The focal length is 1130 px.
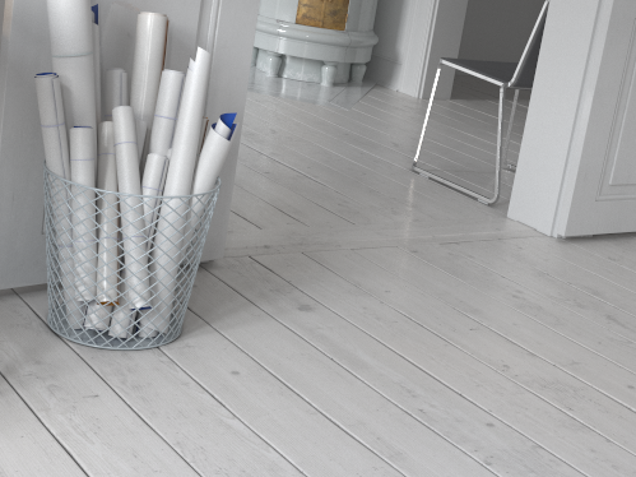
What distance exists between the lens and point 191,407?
2.21 metres

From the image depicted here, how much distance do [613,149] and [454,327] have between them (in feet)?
4.09

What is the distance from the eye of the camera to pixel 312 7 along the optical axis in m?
5.93

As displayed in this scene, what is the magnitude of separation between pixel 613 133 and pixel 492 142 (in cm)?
159

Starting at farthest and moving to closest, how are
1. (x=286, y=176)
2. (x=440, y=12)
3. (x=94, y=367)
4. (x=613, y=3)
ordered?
1. (x=440, y=12)
2. (x=286, y=176)
3. (x=613, y=3)
4. (x=94, y=367)

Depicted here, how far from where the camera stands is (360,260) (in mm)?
3243

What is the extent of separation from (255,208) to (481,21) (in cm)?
421

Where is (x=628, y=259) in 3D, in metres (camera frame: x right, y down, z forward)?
(1.03, 0.07, 3.69)

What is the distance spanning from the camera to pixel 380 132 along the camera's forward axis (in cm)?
513

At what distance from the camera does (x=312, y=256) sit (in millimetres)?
3211

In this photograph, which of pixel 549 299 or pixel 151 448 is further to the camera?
pixel 549 299

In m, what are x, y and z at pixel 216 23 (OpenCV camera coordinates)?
(-0.25, -0.52, 2.74)

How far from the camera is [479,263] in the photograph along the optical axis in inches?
134

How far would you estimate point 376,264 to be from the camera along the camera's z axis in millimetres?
3243

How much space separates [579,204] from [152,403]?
199cm

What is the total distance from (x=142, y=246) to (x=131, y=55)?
18.9 inches

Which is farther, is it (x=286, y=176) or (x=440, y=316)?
(x=286, y=176)

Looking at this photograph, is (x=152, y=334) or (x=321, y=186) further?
(x=321, y=186)

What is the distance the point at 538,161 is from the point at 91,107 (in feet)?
6.22

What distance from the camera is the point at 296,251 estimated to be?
3228 mm

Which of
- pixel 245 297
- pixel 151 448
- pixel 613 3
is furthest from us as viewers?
pixel 613 3

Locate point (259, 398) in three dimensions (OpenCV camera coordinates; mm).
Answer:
(-115, 317, 2289)

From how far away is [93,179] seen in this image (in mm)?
2374
